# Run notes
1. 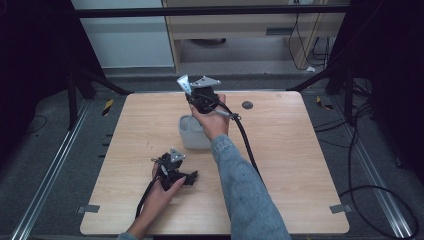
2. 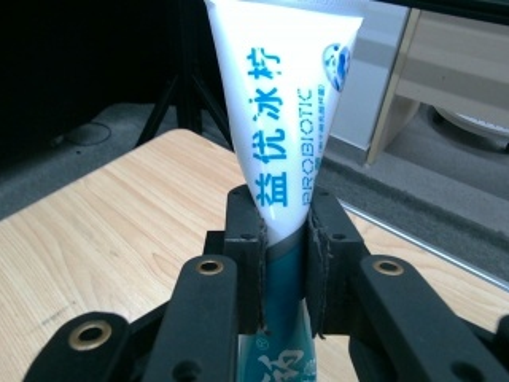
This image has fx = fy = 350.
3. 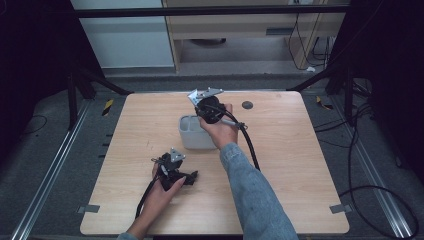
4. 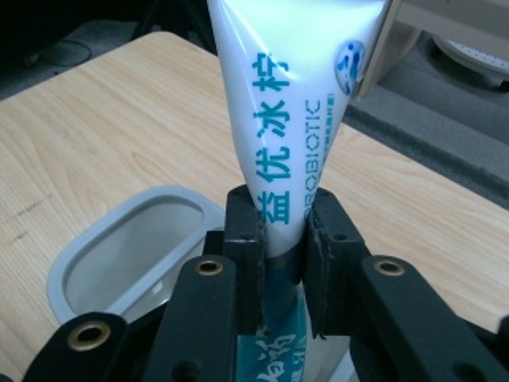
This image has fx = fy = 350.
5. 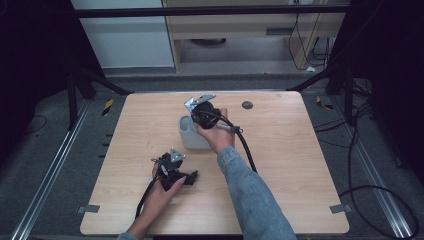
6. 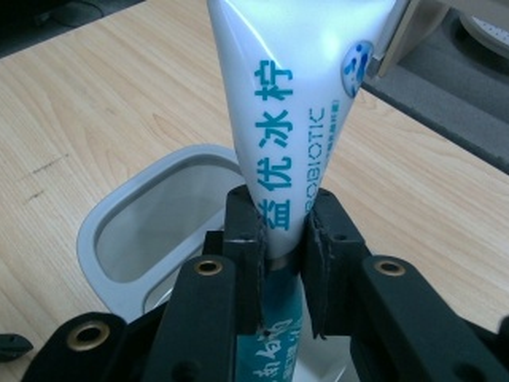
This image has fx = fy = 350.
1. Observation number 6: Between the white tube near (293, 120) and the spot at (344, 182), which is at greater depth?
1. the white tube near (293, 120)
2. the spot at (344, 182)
2
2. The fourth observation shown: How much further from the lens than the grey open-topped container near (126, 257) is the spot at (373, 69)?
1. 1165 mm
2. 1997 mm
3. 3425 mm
1
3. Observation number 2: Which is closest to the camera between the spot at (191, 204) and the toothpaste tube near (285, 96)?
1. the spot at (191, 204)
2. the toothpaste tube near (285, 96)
2
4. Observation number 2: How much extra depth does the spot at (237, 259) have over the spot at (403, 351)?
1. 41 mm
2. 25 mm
2
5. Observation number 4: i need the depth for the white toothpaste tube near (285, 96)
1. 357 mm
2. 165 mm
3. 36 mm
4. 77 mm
4
